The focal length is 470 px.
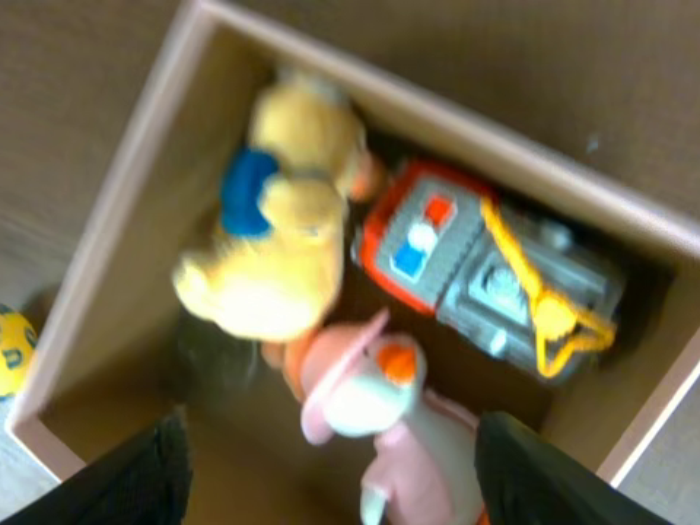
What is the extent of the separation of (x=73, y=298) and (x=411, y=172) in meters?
0.141

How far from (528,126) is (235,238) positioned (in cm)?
14.8

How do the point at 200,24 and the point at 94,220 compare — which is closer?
the point at 200,24

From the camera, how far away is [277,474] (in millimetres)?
262

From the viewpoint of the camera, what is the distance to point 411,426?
0.201 m

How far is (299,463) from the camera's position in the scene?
0.852 feet

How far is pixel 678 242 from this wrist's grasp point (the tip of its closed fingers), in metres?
0.102

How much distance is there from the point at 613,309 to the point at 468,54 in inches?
5.75

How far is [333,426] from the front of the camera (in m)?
0.205

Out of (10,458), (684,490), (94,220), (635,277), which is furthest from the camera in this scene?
(10,458)

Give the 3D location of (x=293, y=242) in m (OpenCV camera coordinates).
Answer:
(-0.024, -0.008, 0.200)

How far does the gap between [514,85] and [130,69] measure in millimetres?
232

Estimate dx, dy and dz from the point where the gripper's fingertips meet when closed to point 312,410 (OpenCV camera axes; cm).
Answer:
(-1.3, 2.8, 10.4)

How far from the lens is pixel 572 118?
0.222 m

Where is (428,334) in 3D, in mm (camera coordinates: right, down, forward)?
(39, 37, 241)

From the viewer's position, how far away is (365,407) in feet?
0.641

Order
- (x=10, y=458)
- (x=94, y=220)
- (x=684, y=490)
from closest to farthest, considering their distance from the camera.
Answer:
(x=684, y=490) < (x=94, y=220) < (x=10, y=458)

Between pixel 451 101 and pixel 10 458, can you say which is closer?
pixel 451 101

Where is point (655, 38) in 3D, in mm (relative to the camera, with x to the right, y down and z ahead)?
(136, -100, 212)

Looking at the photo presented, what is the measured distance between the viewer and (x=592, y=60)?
0.721ft

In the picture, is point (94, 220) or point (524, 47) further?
point (94, 220)

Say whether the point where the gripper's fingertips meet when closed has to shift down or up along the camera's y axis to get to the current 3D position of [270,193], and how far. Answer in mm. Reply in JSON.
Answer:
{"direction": "up", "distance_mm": 61}

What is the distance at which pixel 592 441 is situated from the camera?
0.147m

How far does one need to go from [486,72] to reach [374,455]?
20.3 centimetres

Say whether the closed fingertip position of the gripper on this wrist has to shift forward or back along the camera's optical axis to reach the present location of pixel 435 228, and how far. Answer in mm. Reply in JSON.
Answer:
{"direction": "forward", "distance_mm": 71}

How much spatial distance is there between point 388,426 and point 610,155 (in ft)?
0.516

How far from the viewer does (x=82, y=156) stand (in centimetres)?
30.7
